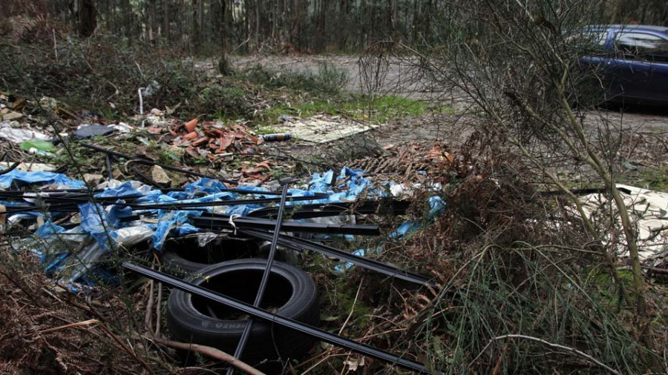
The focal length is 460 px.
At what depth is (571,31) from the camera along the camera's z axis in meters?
2.55

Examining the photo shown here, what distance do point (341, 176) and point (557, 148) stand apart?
2.51 m

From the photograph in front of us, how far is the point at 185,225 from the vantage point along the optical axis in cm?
333

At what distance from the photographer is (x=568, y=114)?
7.77 feet

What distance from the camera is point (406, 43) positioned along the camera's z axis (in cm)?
333

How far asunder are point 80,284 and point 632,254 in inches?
118

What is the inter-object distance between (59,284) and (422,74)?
2440 millimetres

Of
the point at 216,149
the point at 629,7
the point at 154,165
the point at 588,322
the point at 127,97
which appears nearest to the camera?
the point at 588,322

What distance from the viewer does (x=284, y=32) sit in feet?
67.7

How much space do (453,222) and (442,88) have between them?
2.83 ft

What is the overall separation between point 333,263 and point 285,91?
745cm

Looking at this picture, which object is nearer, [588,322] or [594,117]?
[588,322]

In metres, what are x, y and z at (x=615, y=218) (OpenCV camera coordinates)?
(1.31, 0.15, 2.16)

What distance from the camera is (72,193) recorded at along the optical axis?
384 centimetres

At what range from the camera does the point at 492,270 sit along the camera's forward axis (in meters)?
2.39

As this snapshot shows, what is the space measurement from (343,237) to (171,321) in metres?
1.39

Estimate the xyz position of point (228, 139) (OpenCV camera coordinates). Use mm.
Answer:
(-1497, -677, 6578)

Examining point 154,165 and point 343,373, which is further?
point 154,165

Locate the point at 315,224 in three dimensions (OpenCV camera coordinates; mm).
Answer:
(-131, 271, 3359)

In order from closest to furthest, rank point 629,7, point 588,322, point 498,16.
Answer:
point 588,322 → point 498,16 → point 629,7

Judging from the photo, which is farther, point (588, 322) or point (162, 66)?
point (162, 66)

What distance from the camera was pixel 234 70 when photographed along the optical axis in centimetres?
1116

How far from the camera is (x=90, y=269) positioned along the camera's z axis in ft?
8.76
